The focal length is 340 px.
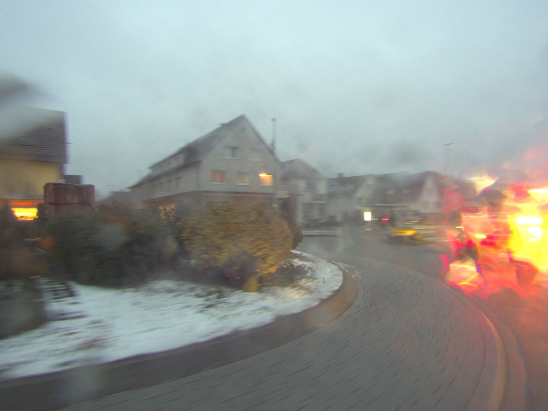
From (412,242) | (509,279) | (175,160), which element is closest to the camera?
(509,279)

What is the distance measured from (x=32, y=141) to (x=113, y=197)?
28.0m

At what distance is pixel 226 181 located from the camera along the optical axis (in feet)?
123

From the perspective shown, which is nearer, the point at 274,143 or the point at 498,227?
the point at 498,227

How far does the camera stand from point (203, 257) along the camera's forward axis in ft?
19.6

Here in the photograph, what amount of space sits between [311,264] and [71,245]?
5.15 meters

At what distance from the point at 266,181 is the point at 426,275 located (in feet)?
109

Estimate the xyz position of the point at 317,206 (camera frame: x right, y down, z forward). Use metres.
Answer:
(5.94, 0.13, 46.25)

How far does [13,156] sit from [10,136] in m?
2.47

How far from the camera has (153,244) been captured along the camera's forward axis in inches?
236

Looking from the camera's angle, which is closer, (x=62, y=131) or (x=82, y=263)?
(x=82, y=263)

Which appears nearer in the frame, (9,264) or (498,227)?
(9,264)

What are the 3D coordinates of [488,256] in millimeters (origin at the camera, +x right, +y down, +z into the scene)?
(5919, 1355, 9450)

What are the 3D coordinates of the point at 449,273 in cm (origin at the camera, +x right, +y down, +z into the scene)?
(441, 165, 860)

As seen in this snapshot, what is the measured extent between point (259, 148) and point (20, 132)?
23420mm

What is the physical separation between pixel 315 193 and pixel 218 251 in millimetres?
40757

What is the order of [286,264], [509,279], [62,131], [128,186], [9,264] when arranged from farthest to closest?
[128,186]
[62,131]
[509,279]
[286,264]
[9,264]

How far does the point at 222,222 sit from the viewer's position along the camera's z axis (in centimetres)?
563

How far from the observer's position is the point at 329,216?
4704 centimetres

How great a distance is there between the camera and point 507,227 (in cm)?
934

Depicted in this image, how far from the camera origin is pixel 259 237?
575 cm

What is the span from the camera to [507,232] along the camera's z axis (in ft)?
30.7

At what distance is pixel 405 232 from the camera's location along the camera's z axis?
1960cm
